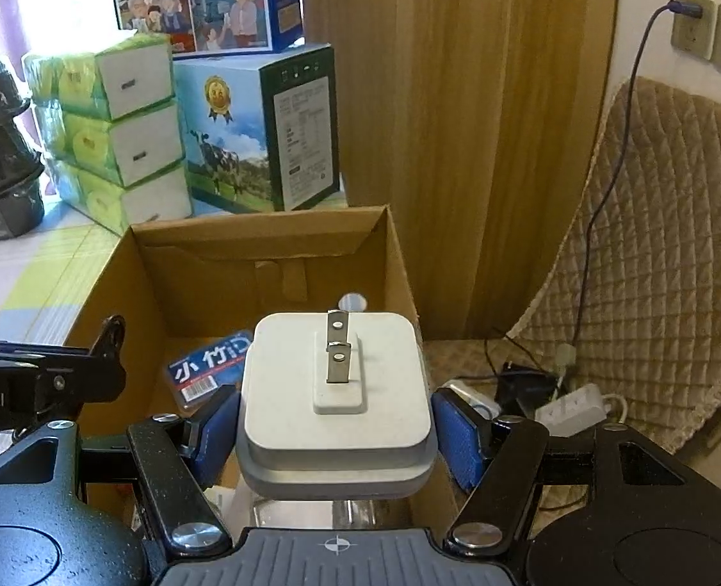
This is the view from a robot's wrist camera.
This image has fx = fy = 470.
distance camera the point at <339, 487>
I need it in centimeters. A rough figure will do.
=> 12 cm.
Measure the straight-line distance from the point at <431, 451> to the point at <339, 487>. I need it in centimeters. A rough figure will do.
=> 3 cm.
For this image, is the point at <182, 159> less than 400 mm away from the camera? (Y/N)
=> N.
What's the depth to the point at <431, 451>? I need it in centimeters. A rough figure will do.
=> 13 cm.
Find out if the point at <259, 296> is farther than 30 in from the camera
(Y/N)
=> N.
